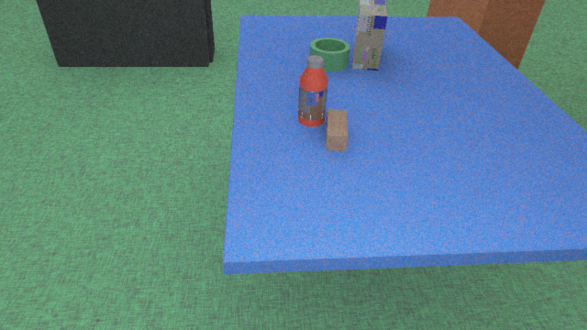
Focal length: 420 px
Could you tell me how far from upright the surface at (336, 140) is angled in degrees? 1 degree
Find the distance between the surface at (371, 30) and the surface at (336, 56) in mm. 99 mm
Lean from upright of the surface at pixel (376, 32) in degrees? 0 degrees
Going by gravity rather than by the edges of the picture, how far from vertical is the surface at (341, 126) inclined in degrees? 90 degrees
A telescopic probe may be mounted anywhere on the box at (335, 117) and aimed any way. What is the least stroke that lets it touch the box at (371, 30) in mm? 264 mm
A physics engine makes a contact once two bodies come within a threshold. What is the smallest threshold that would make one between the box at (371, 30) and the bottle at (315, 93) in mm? 241 mm
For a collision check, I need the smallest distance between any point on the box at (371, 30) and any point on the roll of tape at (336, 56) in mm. 11 mm
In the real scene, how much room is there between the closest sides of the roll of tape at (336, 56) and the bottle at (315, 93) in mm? 199 mm
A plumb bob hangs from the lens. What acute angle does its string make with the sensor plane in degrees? 38 degrees
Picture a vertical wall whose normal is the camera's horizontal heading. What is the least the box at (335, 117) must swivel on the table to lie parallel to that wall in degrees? 86 degrees
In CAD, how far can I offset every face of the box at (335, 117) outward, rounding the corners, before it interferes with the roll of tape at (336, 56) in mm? 236 mm
